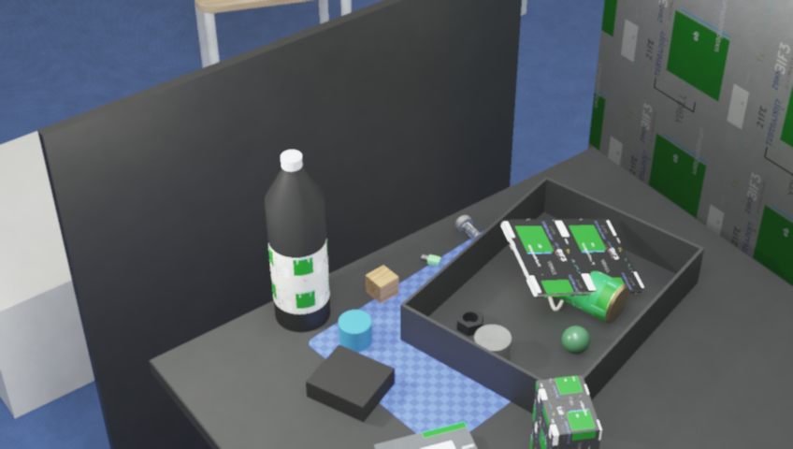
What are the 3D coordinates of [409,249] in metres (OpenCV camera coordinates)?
(0.021, 0.042, 2.148)

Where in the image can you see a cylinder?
(355,330)

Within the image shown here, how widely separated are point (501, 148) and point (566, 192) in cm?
46.4

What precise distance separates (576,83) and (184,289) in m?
2.008

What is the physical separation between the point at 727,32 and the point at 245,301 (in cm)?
99.3

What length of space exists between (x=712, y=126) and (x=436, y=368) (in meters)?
0.606

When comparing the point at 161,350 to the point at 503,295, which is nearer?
the point at 503,295

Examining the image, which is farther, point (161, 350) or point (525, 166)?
point (525, 166)

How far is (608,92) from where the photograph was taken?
7.431 feet

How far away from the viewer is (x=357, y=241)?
8.153 ft

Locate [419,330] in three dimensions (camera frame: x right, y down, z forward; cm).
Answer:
(3.5, 16.1, 193.9)

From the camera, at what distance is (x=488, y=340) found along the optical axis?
6.298 ft

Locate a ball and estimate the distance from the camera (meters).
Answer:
(575,340), 1.926 meters

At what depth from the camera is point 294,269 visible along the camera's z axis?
75.34 inches

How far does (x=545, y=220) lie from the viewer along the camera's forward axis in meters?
2.028

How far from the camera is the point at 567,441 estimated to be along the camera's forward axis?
5.388ft

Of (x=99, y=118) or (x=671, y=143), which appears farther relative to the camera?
(x=671, y=143)

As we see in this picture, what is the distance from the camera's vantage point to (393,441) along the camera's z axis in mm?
1800

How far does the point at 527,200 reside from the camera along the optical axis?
2142mm
